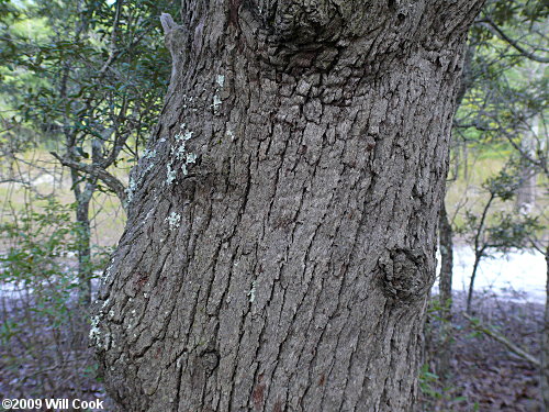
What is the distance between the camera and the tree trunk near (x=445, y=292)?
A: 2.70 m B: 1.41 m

A

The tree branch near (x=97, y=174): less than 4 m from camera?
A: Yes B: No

A

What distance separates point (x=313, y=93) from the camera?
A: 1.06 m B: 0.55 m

A

